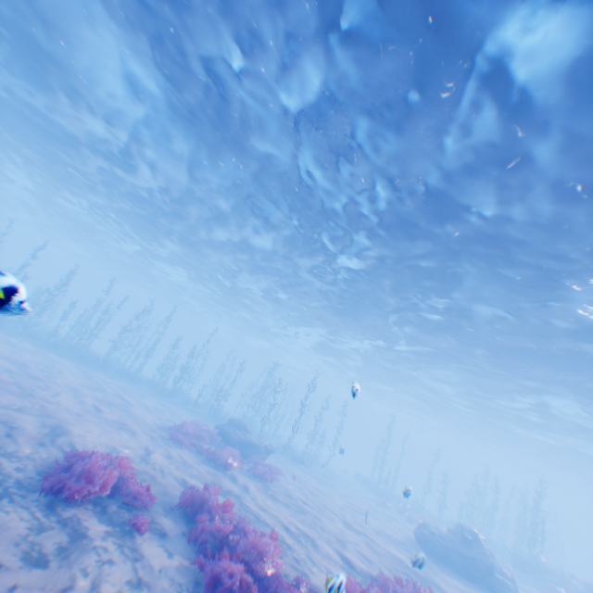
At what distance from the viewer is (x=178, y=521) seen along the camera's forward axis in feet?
24.3

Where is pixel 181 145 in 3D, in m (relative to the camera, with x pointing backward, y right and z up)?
(-15.05, -5.85, 7.69)

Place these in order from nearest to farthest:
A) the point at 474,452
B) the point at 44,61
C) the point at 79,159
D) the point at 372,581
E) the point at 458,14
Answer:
1. the point at 458,14
2. the point at 372,581
3. the point at 44,61
4. the point at 79,159
5. the point at 474,452

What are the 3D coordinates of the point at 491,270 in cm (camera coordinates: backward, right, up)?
(-1353, 890, 121)

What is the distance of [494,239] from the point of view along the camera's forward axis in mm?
11961

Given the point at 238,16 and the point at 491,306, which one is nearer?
the point at 238,16

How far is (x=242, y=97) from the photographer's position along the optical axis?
11141 millimetres

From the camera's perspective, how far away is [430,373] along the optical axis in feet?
98.2

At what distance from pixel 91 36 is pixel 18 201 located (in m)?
39.8

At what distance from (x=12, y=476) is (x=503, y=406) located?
35640 millimetres

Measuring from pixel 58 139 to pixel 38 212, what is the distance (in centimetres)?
2752

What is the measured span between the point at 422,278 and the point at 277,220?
884 centimetres

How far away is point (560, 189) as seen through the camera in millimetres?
9219

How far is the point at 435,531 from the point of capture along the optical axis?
17266mm

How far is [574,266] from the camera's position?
11461 millimetres

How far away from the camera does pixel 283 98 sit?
10477mm

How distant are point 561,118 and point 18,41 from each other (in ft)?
70.7

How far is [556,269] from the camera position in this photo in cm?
1195

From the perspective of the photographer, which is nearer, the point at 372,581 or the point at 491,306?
the point at 372,581

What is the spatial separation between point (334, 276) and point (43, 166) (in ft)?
86.7

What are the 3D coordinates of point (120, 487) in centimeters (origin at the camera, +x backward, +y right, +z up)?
(-738, -437, -476)

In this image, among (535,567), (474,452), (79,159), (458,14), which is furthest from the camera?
(474,452)

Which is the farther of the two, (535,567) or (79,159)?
(535,567)
